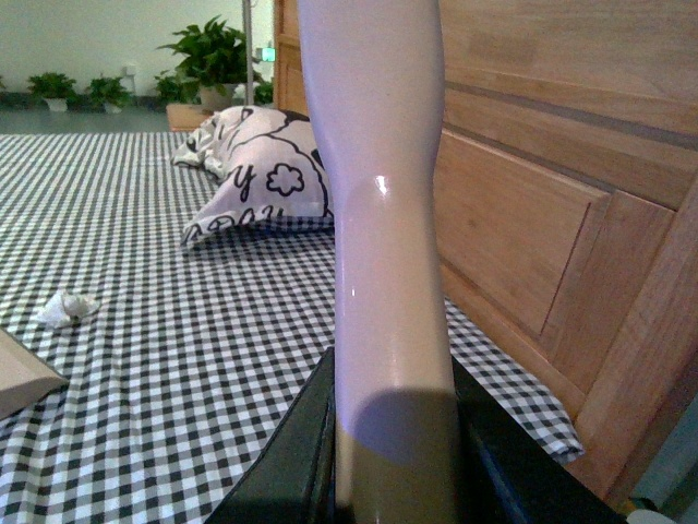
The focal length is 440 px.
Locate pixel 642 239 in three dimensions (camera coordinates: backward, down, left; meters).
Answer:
(-0.425, -0.027, -0.290)

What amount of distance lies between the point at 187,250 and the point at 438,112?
2.379 feet

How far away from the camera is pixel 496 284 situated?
2.044ft

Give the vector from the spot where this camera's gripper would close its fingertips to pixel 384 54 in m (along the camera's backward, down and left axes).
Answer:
(-0.005, -0.074, -0.001)

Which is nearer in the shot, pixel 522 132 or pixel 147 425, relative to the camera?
pixel 147 425

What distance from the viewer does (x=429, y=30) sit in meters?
0.11

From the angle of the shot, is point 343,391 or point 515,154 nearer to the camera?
point 343,391

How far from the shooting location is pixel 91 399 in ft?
1.51

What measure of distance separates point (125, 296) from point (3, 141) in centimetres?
90.5

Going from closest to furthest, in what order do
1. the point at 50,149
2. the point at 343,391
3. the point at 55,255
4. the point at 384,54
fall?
the point at 343,391
the point at 384,54
the point at 55,255
the point at 50,149

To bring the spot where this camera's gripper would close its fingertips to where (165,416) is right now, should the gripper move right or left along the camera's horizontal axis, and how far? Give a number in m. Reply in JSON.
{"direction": "left", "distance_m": 0.200}

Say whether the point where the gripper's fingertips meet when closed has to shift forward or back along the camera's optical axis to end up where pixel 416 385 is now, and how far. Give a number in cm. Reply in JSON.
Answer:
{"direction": "back", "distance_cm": 2.5}

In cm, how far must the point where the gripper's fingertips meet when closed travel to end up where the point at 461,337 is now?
54.8

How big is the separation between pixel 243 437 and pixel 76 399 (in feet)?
0.62

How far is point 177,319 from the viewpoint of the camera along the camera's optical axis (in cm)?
59.0

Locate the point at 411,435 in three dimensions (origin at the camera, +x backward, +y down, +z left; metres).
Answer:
(-0.072, 0.028, -0.010)

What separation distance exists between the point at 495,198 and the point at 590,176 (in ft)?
0.49

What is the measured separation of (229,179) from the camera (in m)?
0.76

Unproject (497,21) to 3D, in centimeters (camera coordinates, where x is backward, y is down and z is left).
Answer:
(-57.4, -32.8, -19.8)

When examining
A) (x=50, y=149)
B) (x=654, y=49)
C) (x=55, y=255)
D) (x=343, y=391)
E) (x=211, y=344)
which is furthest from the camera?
(x=50, y=149)

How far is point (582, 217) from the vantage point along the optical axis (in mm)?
486

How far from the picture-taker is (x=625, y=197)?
0.44 metres

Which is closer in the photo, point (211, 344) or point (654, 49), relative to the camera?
point (654, 49)

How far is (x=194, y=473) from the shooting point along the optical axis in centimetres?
39.9

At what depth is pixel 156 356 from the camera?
20.63 inches

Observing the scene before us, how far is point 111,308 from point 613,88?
0.67 metres

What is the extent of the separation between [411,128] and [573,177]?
466mm
